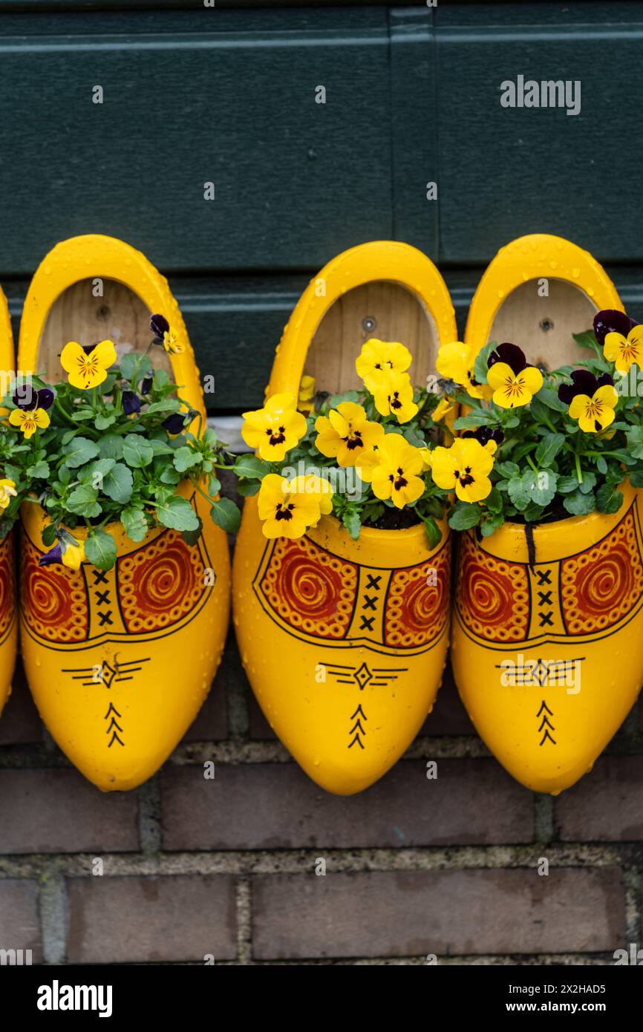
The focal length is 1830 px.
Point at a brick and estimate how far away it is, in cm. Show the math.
Location: (344, 818)
Edges: (161, 809), (532, 806)
Apparent size = sqrt((532 - 161)**2 + (809 - 806)**2) = 371 px
Real size ~ 20.9 cm
Depth = focal length * real size / apparent size = 1830 * 20.9 / 371 = 103.1 cm
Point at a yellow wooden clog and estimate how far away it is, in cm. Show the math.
Location: (155, 586)
Edges: (97, 235), (130, 785)
Apparent size = sqrt((130 - 97)**2 + (785 - 235)**2) = 551 px
Real size ~ 28.6 cm
Depth = focal length * real size / apparent size = 1830 * 28.6 / 551 = 95.0 cm
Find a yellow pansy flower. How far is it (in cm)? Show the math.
Location: (397, 471)
Edges: (396, 433), (401, 508)
Apparent size = sqrt((401 - 396)**2 + (508 - 433)**2) = 75 px
Real size ~ 3.7 cm
Depth = focal length * real size / apparent size = 1830 * 3.7 / 75 = 90.3 cm
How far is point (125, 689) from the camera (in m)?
0.944
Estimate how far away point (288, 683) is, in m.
0.955
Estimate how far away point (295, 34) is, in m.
1.005
